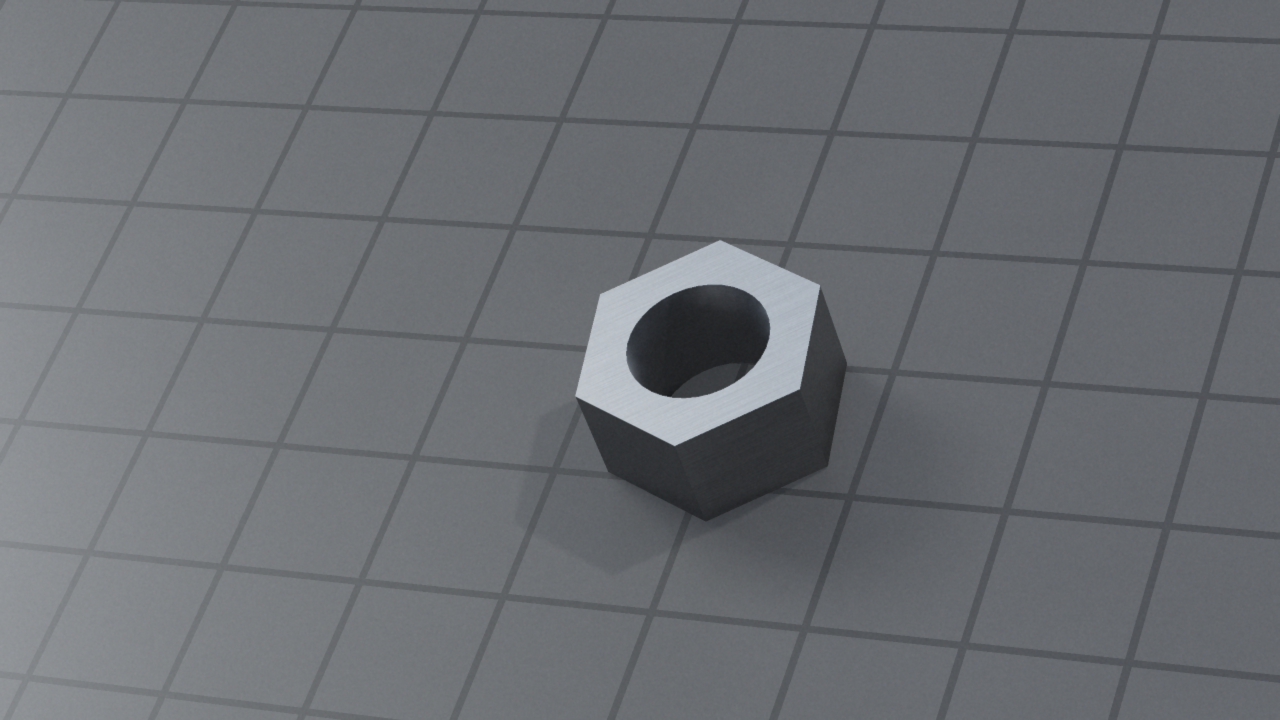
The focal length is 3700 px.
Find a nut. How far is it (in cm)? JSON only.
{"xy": [698, 336], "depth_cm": 62.7}
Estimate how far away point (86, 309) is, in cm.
68.5
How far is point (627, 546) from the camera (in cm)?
61.3
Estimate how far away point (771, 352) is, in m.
0.604
